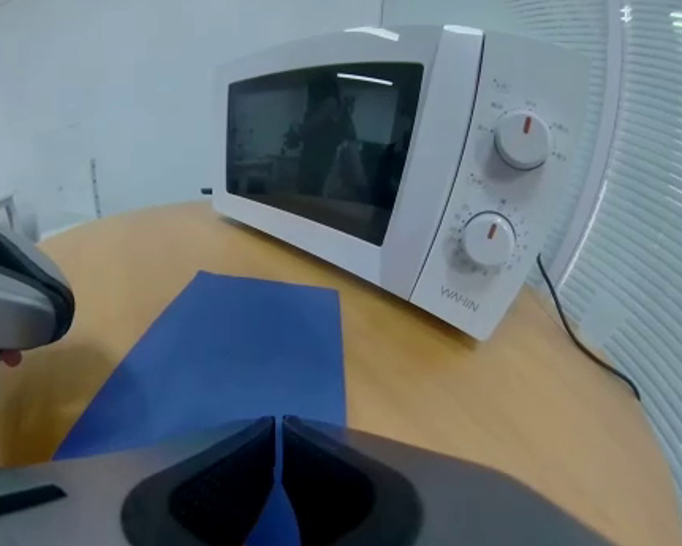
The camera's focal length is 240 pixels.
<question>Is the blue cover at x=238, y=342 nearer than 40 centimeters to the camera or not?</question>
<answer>yes</answer>
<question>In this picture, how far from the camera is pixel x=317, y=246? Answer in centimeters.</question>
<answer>about 27.6 centimeters</answer>
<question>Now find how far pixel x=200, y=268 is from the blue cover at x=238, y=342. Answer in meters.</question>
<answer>about 0.127 meters</answer>
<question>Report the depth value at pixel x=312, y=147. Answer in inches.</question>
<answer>about 9.6 inches</answer>
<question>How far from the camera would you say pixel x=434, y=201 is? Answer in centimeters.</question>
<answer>about 19.4 centimeters</answer>
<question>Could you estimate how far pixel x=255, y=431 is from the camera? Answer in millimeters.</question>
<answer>about 82 millimeters</answer>
